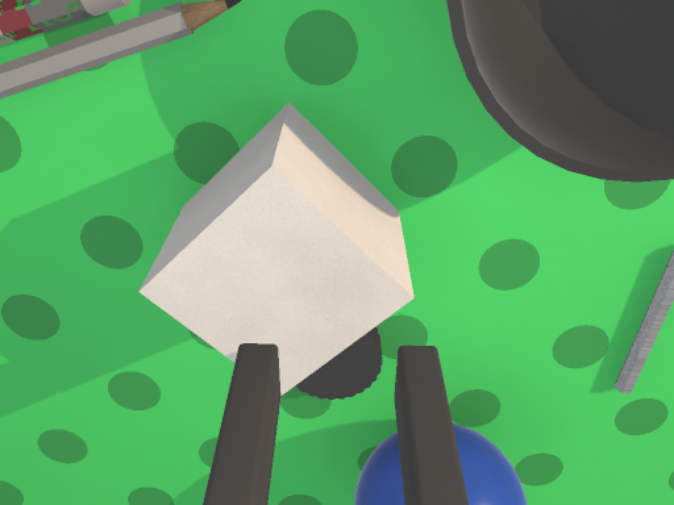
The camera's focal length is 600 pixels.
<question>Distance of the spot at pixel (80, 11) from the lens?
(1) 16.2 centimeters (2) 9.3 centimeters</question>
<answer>1</answer>
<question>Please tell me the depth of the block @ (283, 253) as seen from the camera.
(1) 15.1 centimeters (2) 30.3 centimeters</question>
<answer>1</answer>
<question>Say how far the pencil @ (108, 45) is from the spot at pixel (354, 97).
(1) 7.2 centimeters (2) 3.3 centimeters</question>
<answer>1</answer>
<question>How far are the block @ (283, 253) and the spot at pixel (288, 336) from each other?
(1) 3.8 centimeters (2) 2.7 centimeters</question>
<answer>2</answer>
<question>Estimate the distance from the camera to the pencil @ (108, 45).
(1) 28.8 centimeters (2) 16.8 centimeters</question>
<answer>2</answer>
